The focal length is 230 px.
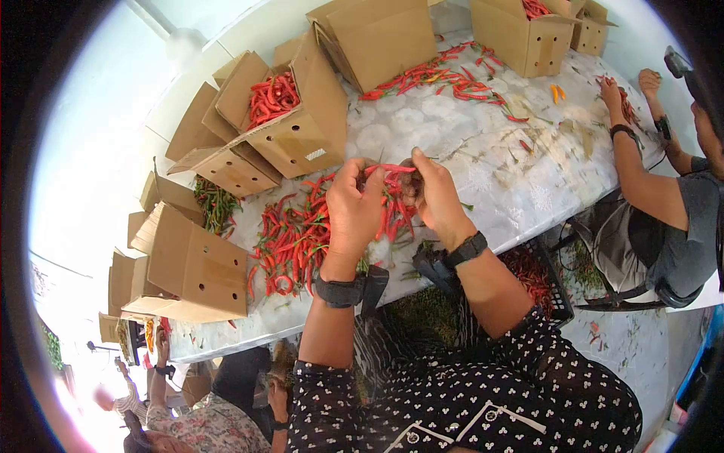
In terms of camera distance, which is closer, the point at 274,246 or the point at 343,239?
the point at 343,239

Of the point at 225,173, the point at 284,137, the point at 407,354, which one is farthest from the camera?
the point at 407,354

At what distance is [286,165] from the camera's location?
448mm

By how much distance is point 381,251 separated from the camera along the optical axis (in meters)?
0.392

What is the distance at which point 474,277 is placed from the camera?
0.981 ft

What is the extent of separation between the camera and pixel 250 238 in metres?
0.481

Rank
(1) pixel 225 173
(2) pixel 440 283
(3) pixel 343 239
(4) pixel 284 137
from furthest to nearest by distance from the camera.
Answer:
(1) pixel 225 173 > (4) pixel 284 137 > (2) pixel 440 283 > (3) pixel 343 239

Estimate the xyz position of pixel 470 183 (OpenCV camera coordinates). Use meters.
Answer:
(0.154, -0.098, 0.381)

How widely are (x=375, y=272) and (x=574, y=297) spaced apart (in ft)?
3.646

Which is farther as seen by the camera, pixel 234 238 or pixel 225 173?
pixel 234 238

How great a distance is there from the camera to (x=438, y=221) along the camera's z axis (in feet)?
1.004

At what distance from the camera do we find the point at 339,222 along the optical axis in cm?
26.5

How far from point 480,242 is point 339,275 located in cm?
19.1

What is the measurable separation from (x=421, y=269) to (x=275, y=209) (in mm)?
341

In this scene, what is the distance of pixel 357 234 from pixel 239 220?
16.72 inches

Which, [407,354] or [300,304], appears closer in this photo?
[300,304]

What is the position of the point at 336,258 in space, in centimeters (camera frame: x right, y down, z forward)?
(-5.4, 2.1, 26.9)

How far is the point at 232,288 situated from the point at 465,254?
44.2cm

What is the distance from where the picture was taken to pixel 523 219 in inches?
13.26

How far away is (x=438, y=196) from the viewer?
0.959 ft

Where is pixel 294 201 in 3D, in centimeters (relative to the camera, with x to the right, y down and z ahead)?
(-19.0, -8.3, 47.1)

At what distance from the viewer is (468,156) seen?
396 millimetres

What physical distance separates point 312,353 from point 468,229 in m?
0.267
